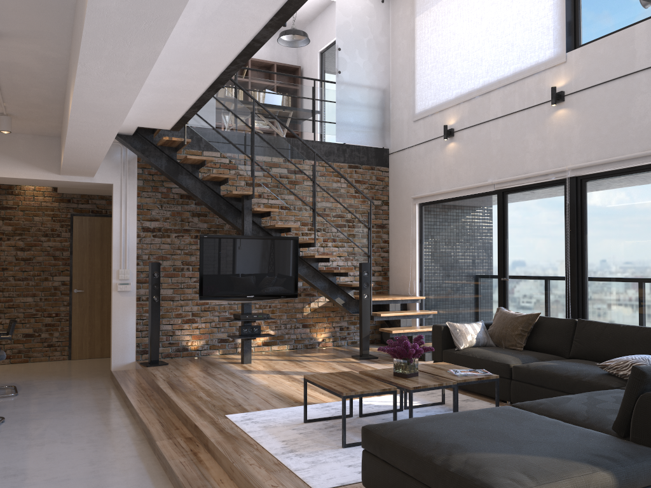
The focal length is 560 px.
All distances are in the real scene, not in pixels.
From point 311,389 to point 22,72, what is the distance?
142 inches

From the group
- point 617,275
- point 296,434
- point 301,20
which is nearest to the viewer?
point 296,434

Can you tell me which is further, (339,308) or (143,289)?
(339,308)

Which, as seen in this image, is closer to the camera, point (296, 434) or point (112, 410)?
point (296, 434)

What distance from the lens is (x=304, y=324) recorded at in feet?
25.9

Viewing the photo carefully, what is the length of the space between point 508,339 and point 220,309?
3708mm

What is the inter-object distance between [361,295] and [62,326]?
4.40 meters

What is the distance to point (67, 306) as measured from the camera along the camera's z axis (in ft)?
26.8

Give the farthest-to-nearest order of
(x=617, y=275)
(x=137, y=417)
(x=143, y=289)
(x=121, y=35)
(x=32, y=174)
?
(x=143, y=289)
(x=32, y=174)
(x=617, y=275)
(x=137, y=417)
(x=121, y=35)

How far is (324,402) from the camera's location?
4.79 meters

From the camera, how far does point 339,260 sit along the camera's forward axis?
8.17 m

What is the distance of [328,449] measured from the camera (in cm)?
354

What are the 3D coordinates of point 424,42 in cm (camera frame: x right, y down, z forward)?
(137, -290, 778)

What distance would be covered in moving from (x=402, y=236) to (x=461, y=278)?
4.43 feet

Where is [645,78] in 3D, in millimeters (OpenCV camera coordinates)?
(2791, -1519, 4914)

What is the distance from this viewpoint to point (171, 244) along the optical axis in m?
7.11

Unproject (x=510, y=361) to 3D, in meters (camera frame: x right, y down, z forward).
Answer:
(1.55, 0.92, 4.73)

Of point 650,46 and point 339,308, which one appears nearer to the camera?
point 650,46

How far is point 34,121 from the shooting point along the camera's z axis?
5839 millimetres

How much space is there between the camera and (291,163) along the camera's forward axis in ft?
22.4

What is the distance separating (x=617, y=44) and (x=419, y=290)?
3930mm

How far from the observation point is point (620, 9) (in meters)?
5.21

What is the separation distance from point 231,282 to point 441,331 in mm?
2458
